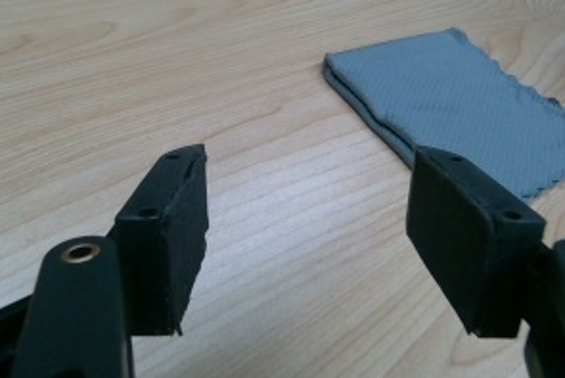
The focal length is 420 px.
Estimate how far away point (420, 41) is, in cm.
26.7
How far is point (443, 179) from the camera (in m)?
0.083
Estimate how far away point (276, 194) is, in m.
0.174
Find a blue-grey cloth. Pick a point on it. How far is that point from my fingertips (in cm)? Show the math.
Where the fingertips would meet: at (303, 181), depth ≈ 11.4 cm
Blue-grey cloth: at (429, 91), depth ≈ 23.8 cm
Forward = object depth − fingertip depth = 23.8 − 11.4 = 12.4 cm
Right of the fingertips ≈ 8.3 cm
Down from the fingertips ≈ -4.3 cm
Distance = √(forward² + right² + down²) = √(12.4² + 8.3² + (-4.3)²) = 15.5 cm
